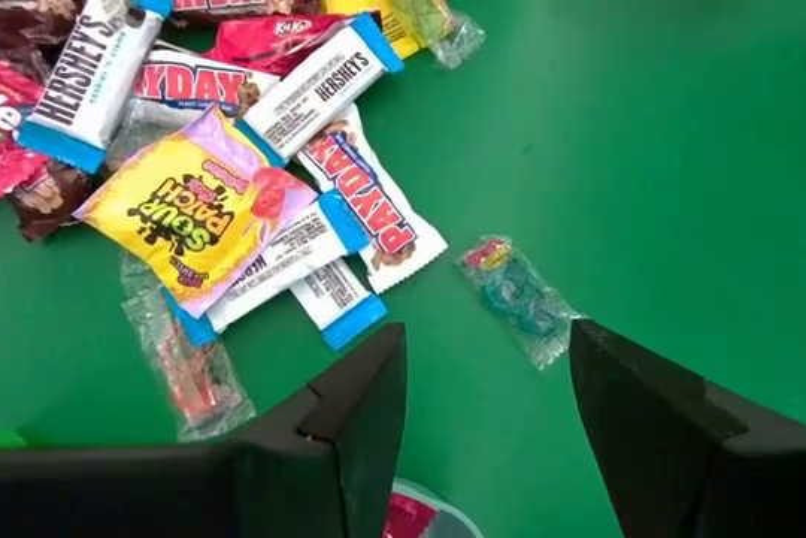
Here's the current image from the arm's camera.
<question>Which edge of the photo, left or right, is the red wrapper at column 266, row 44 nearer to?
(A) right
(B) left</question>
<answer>(B) left</answer>
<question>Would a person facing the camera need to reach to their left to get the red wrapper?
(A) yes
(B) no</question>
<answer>(B) no</answer>
